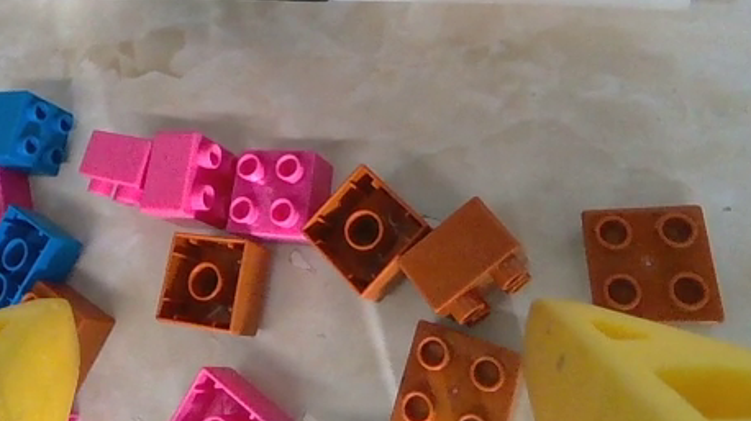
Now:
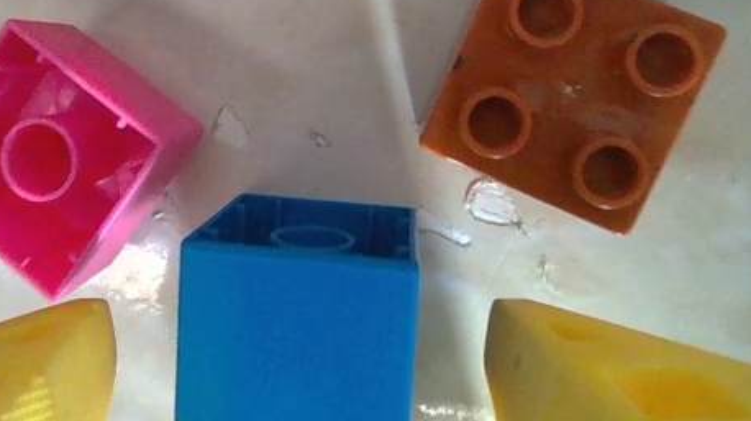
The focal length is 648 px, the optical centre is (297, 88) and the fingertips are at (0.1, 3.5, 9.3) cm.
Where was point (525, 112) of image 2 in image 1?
[429, 402]
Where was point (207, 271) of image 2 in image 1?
out of view
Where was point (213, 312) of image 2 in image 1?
out of view
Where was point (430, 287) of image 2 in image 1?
out of view
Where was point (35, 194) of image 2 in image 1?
out of view
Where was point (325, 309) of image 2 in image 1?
out of view
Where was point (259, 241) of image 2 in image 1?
out of view
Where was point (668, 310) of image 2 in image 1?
out of view
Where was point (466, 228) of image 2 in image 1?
out of view
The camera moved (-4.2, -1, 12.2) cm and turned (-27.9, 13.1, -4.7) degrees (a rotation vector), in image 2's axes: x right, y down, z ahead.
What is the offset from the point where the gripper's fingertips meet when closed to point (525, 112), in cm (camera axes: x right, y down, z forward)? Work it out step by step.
Same point in image 1: (429, 402)
Lens distortion: small
Without the rotation = (429, 402) rotated by (27.9, -13.1, 4.7) degrees = (260, 65)
Shift in x = 260 − 525 = -265 px
Pixels from centre = 260 − 297 = -37 px
Depth = (focal length × move right − pixels from centre × move ahead) ÷ shift = (648 × (-4.2) − (-37) × 12.2) ÷ (-265) = (-2721.6 − (-451.4)) ÷ (-265) = -2270.2 ÷ (-265) = 8.6 cm
Right of the camera = (x − centre x) × depth ÷ focal length = (525 − 297) × 8.6 ÷ 648 = 3.0 cm
Down from the camera = (y − centre y) × depth ÷ focal length = (112 − 88) × 8.6 ÷ 648 = 0.3 cm
From the fingertips = (right, down, depth) − fingertips = (3.0, 0.3, 8.6) − (0.1, 3.5, 9.3) = (2.9, -3.2, -0.7) cm
Between the fingers? no
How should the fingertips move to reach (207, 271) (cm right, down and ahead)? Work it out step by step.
Same point in image 1: out of view, so can't triangulate
Estimated depth ≈ 8.4 cm
Right of the camera = (x − centre x) × depth ÷ focal length = (207 − 297) × 8.4 ÷ 648 = -1.2 cm
Down from the camera = (y − centre y) × depth ÷ focal length = (271 − 88) × 8.4 ÷ 648 = 2.4 cm
From the fingertips = (right, down, depth) − fingertips = (-1.2, 2.4, 8.4) − (0.1, 3.5, 9.3) = (-1.3, -1.1, -0.9) cm
Between the fingers? maybe
